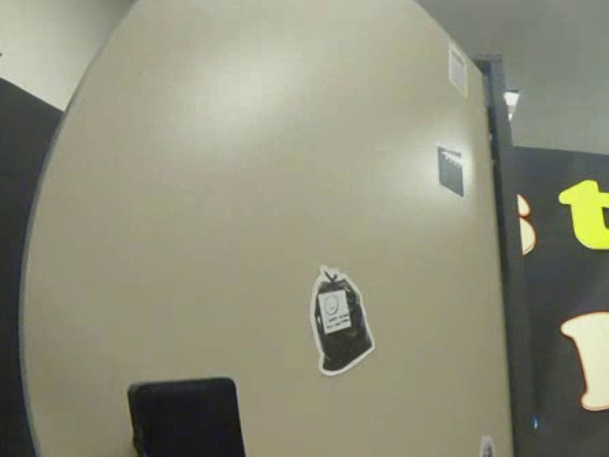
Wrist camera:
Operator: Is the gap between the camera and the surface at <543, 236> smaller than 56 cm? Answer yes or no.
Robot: No
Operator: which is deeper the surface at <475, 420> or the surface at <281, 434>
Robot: The surface at <475, 420>
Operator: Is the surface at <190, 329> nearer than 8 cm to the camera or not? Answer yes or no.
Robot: No
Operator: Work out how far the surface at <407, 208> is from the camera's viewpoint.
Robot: 24.4 cm
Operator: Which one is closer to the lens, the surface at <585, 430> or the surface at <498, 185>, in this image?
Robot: The surface at <498, 185>
